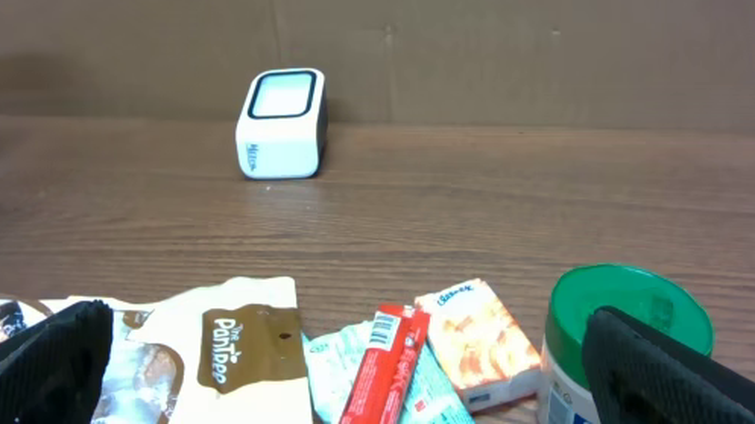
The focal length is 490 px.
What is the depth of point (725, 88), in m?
0.520
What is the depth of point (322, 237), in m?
0.437
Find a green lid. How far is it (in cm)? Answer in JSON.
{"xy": [619, 286], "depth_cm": 23.3}
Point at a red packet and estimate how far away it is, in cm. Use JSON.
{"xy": [400, 327], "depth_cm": 29.4}
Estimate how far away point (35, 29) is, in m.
0.787
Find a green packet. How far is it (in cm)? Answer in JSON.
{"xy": [334, 350], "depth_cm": 29.6}
